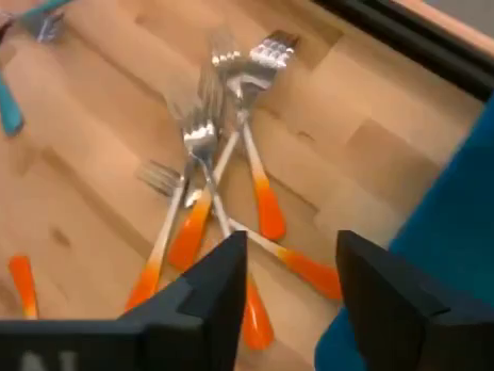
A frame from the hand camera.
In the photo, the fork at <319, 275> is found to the right of the gripper.
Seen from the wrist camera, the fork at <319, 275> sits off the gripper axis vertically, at 85 mm down.
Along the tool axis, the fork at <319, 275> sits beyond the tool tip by 112 mm.
